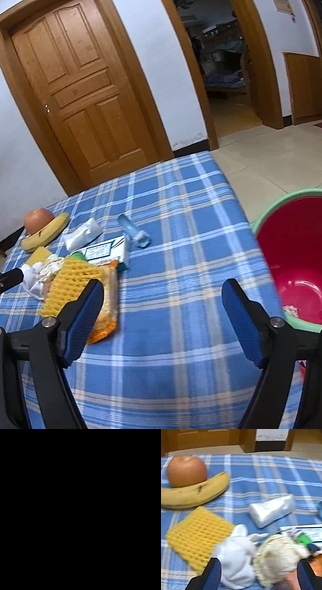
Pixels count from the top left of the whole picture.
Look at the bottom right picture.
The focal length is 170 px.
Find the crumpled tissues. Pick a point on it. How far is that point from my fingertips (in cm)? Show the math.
Where the fingertips would meet: pixel (260, 562), depth ~ 13.1 cm
Crumpled tissues: pixel (260, 556), depth ~ 18.0 cm
Ahead = object depth - fingertip depth = 18.0 - 13.1 = 4.9 cm
Right of the fingertips ~ 0.0 cm
Down from the fingertips ~ 0.7 cm
Straight-line distance = sqrt(ahead**2 + right**2 + down**2) = sqrt(4.9**2 + 0.0**2 + 0.7**2) = 4.9 cm
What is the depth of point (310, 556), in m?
0.185
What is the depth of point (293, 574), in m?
0.159
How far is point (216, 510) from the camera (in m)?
0.267
